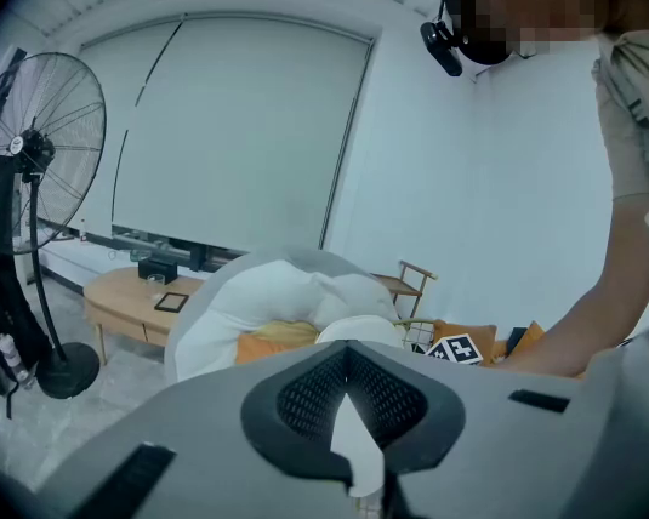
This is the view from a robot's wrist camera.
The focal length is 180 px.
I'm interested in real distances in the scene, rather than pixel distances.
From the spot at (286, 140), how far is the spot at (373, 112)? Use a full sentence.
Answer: The 3D distance between the spot at (286, 140) and the spot at (373, 112) comes to 59.8 cm.
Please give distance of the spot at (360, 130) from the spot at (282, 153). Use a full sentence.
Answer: From the spot at (360, 130) to the spot at (282, 153) it is 53.6 cm.
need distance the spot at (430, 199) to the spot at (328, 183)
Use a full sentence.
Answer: The distance separating the spot at (430, 199) and the spot at (328, 183) is roughly 73.4 cm.
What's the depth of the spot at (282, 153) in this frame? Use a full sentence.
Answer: The spot at (282, 153) lies at roughly 110.0 cm from the camera.
